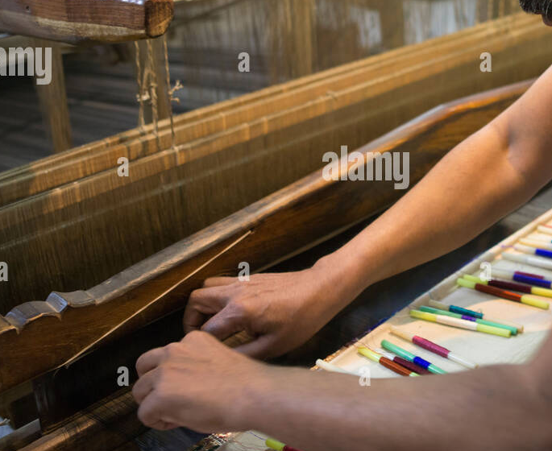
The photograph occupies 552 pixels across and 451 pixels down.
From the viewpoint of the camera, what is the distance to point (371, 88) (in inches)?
70.4

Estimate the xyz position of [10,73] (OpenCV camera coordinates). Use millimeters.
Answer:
(-587, -339, 1893)

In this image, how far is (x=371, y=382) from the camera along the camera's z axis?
2.53 ft

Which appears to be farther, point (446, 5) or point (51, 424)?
point (446, 5)

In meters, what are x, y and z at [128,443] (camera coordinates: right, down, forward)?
(-0.21, 0.31, 1.21)

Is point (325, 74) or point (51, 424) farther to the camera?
point (325, 74)

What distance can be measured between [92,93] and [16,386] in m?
2.75

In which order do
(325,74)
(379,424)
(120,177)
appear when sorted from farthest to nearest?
(325,74) > (120,177) > (379,424)

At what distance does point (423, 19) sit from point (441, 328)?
1.86 m

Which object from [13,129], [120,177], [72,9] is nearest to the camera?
[72,9]

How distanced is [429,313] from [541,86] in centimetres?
41

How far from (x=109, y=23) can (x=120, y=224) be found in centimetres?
41

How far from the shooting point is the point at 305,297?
3.77 ft

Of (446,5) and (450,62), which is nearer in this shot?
(450,62)

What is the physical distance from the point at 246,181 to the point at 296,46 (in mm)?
900

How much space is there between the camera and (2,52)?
1.90 metres

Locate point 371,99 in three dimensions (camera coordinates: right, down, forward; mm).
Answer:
(212, -279, 1799)

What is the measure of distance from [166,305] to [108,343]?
97mm

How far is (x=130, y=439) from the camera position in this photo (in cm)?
118

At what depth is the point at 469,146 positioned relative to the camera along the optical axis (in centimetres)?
130

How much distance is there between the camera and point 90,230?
1346 millimetres

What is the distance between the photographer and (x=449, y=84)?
2.03m

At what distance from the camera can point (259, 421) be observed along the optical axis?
81 cm
